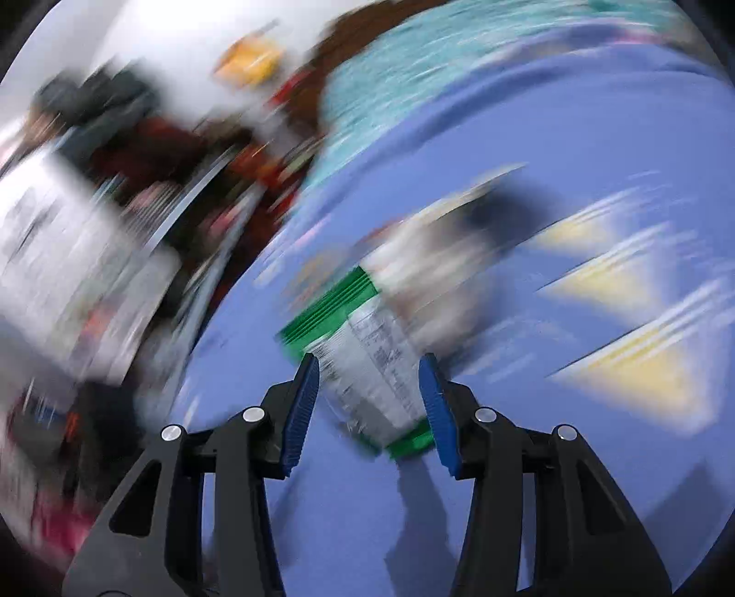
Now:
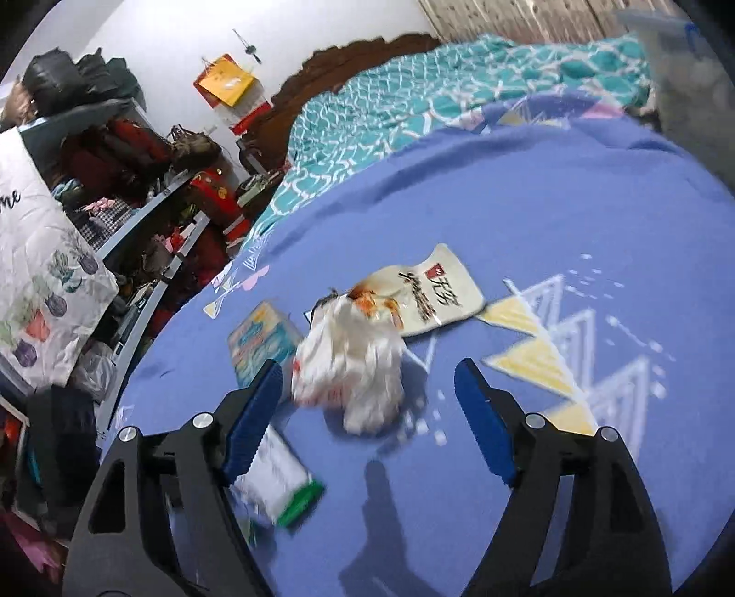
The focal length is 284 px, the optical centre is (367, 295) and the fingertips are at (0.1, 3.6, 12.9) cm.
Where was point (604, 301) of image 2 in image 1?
[674, 215]
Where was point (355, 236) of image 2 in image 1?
[402, 180]
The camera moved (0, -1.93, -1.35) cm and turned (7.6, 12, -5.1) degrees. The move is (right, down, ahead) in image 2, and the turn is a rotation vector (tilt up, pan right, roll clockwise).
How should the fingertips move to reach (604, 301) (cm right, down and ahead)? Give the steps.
Match in image 1: (674, 215)
Lens distortion: too large to triangulate
Estimated depth ≈ 12.6 cm
Right of the camera ≈ 14.3 cm
Down from the camera ≈ 0.4 cm
Offset = (right, down, depth) - fingertips = (14.3, 0.4, 12.6) - (0.1, 3.6, 12.9) = (14.2, -3.2, -0.3) cm
Between the fingers? no
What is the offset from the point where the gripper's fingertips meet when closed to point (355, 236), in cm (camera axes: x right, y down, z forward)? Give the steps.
Match in image 1: (402, 180)
Lens distortion: too large to triangulate
Estimated depth ≈ 34.4 cm
Right of the camera = (x - centre x) × depth / focal length = (355 - 367) × 34.4 / 284 = -1.5 cm
Down from the camera = (y - centre y) × depth / focal length = (236 - 295) × 34.4 / 284 = -7.1 cm
Offset = (right, down, depth) - fingertips = (-1.5, -7.1, 34.4) - (0.1, 3.6, 12.9) = (-1.6, -10.7, 21.5) cm
Between the fingers? no
